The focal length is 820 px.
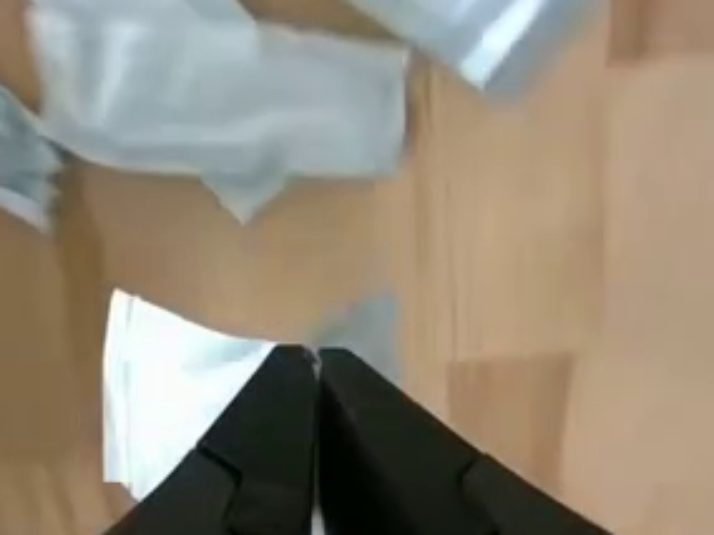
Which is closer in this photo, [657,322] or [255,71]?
[255,71]

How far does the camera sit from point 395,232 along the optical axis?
0.19 meters

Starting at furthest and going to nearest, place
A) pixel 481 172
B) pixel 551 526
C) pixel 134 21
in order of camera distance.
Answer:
pixel 481 172 > pixel 134 21 > pixel 551 526

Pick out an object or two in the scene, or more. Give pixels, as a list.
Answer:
- white packet [167,398]

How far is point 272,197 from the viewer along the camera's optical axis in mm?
188

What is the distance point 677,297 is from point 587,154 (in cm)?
4.3

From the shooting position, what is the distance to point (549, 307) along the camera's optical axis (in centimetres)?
20.4

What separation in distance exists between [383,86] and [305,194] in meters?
0.03

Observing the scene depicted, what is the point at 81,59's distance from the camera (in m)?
0.17

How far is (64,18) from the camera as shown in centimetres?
16.9

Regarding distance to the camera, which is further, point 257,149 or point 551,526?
point 257,149

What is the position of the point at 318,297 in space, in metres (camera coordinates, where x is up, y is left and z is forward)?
(-0.007, 0.010, 0.198)

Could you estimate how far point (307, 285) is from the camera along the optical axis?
0.645 feet

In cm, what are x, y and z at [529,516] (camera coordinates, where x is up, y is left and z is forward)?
(-2.0, -1.3, 6.7)

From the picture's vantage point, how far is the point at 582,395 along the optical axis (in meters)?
0.21

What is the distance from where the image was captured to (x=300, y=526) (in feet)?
0.21

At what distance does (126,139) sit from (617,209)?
0.372 feet
